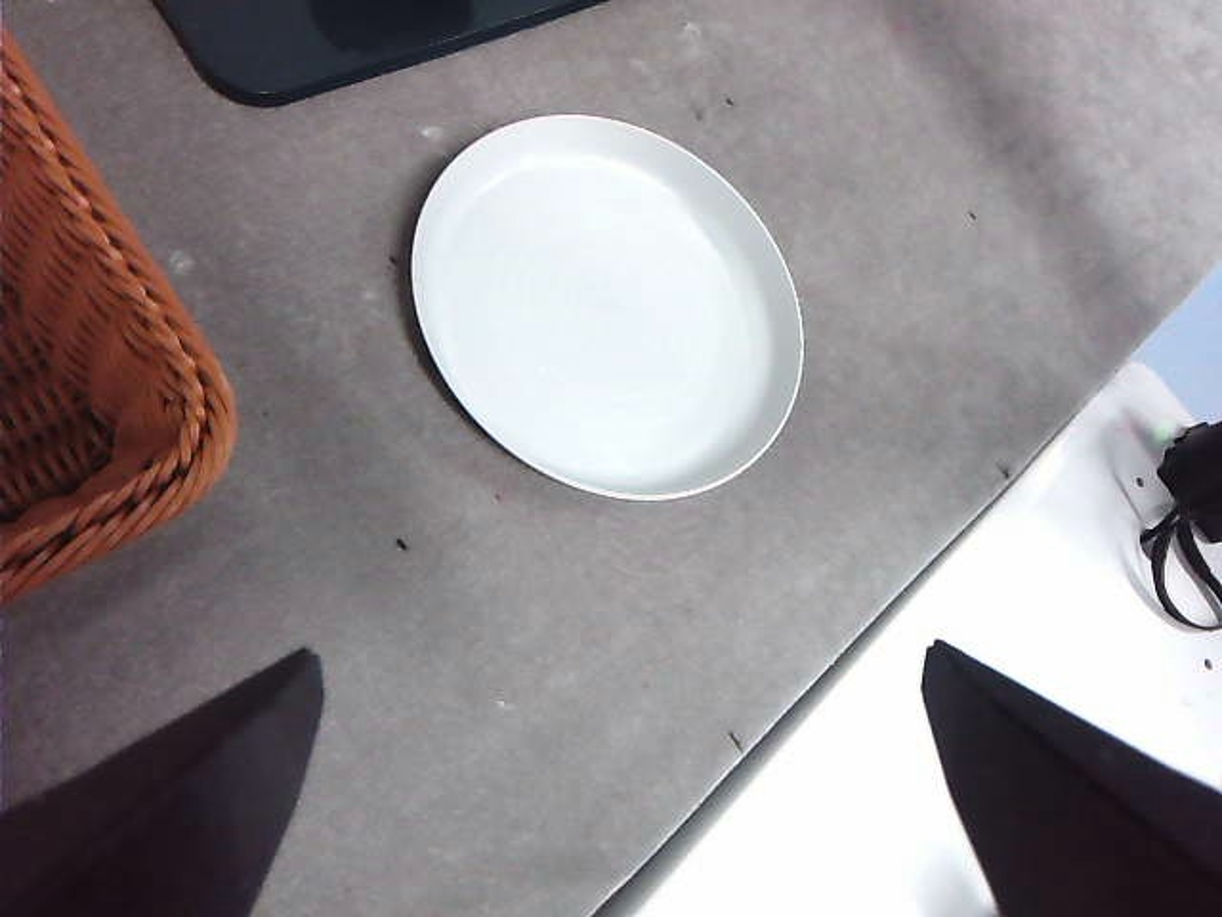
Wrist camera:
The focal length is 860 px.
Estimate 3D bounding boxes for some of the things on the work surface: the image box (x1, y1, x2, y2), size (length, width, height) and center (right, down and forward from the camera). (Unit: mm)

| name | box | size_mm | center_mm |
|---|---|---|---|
| white plate | [412, 117, 802, 501] | [183, 173, 16] | [4, -71, 397] |

